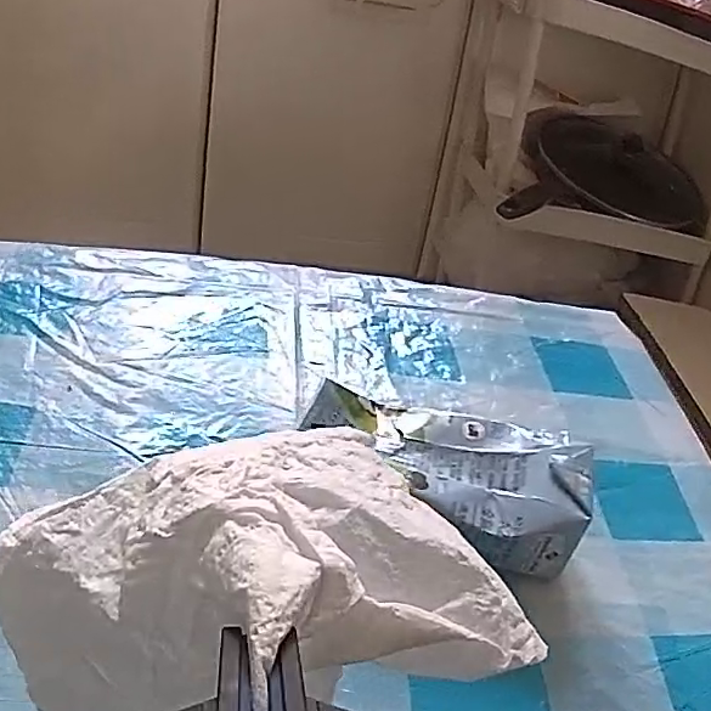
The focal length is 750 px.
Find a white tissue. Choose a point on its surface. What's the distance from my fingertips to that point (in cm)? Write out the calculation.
Where the fingertips would meet: at (243, 656), depth ~ 13.1 cm
White tissue: at (116, 590), depth ~ 14.3 cm
Ahead = object depth - fingertip depth = 14.3 - 13.1 = 1.2 cm
Right of the fingertips ~ -2.5 cm
Down from the fingertips ~ -1.0 cm
Straight-line distance = sqrt(ahead**2 + right**2 + down**2) = sqrt(1.2**2 + (-2.5)**2 + (-1.0)**2) = 2.9 cm
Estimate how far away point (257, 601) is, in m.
0.124
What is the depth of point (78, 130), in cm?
105.4
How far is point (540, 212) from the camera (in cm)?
86.8
